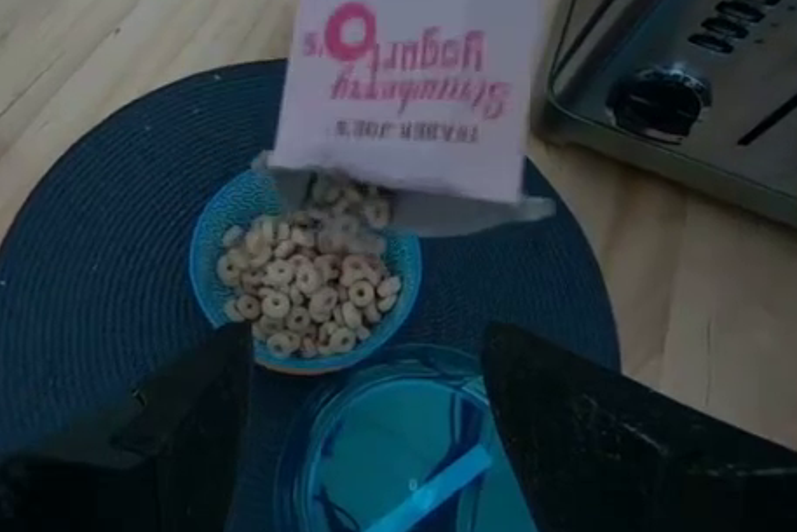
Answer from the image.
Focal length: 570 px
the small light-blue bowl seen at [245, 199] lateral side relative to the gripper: left
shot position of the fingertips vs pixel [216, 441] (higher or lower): higher
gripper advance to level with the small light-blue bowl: 0.21m
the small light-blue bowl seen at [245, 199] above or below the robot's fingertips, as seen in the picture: above
